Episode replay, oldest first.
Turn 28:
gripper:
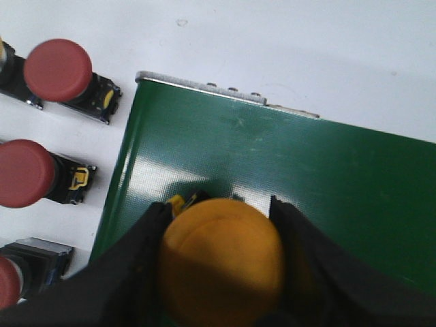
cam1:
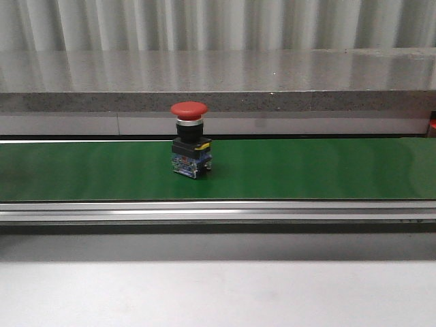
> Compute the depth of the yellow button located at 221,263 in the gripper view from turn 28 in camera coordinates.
Measured from the camera, the yellow button located at 221,263 in the gripper view from turn 28 is 97 millimeters away.
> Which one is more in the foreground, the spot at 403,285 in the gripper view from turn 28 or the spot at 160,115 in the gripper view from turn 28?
Of the spot at 403,285 in the gripper view from turn 28 and the spot at 160,115 in the gripper view from turn 28, the shallower in depth is the spot at 403,285 in the gripper view from turn 28.
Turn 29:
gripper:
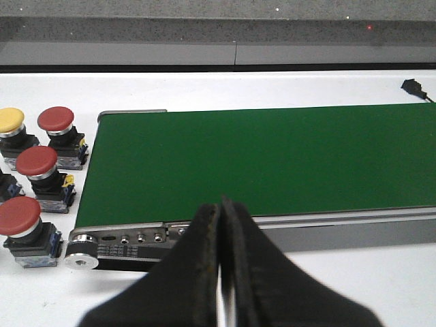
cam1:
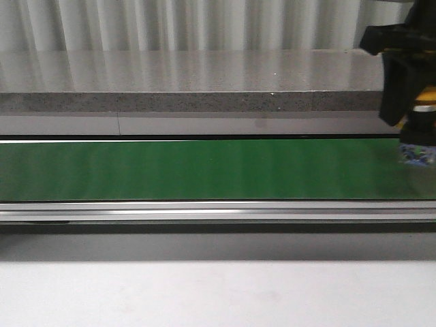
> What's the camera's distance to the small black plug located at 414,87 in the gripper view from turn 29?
The depth at the small black plug located at 414,87 in the gripper view from turn 29 is 552 millimeters.
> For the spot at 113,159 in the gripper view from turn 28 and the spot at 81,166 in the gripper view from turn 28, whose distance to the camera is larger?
Between the spot at 113,159 in the gripper view from turn 28 and the spot at 81,166 in the gripper view from turn 28, the one lying at greater depth is the spot at 113,159 in the gripper view from turn 28.
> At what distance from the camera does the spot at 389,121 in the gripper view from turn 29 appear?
The depth of the spot at 389,121 in the gripper view from turn 29 is 398 millimeters.
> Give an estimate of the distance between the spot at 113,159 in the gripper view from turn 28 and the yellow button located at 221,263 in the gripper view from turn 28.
The distance of the spot at 113,159 in the gripper view from turn 28 from the yellow button located at 221,263 in the gripper view from turn 28 is about 184 millimeters.
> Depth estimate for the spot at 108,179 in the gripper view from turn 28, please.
The depth at the spot at 108,179 in the gripper view from turn 28 is 258 millimeters.
